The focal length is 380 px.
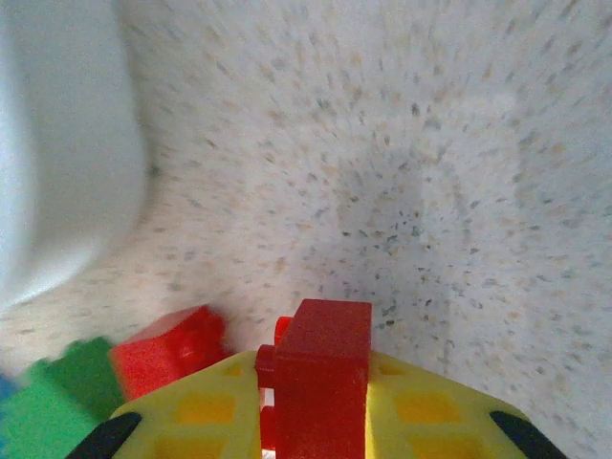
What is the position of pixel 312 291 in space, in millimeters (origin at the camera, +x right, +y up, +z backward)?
(2, -21, -136)

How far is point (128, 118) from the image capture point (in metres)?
0.127

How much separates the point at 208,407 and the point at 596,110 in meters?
0.135

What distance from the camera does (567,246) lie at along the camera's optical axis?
0.119 m

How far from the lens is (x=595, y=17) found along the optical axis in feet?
0.361

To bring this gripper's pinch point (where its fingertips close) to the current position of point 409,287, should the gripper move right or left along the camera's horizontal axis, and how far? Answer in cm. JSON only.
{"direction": "right", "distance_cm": 3.4}

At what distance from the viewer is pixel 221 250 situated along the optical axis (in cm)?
14.0

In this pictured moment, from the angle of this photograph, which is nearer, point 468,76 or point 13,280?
point 13,280

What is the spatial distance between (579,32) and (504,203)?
0.178 ft

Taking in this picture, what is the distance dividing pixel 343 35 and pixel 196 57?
52 mm

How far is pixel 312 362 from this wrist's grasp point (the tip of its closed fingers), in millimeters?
22

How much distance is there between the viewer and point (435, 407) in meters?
0.070

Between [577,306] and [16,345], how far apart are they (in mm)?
221

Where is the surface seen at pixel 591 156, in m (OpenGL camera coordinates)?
(0.088, 0.024, -0.115)

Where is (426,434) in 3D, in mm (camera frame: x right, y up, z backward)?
(18, -31, -57)

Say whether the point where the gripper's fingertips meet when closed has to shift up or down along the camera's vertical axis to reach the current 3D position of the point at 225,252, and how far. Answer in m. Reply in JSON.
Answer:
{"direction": "up", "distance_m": 0.027}

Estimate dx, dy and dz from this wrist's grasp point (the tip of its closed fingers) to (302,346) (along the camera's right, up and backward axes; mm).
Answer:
(-2, 11, 15)

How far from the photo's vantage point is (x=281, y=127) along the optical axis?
13.0 cm

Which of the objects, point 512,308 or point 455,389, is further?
point 512,308

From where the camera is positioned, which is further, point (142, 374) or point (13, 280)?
point (142, 374)

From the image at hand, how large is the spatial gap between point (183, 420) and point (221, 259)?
0.254 feet

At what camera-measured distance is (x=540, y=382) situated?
0.126 m

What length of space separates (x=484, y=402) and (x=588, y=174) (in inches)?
3.53

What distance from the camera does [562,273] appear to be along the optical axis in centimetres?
12.1

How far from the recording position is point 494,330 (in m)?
0.127

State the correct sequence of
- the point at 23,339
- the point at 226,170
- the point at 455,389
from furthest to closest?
the point at 23,339 > the point at 226,170 > the point at 455,389

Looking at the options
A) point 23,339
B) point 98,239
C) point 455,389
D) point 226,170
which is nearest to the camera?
point 455,389
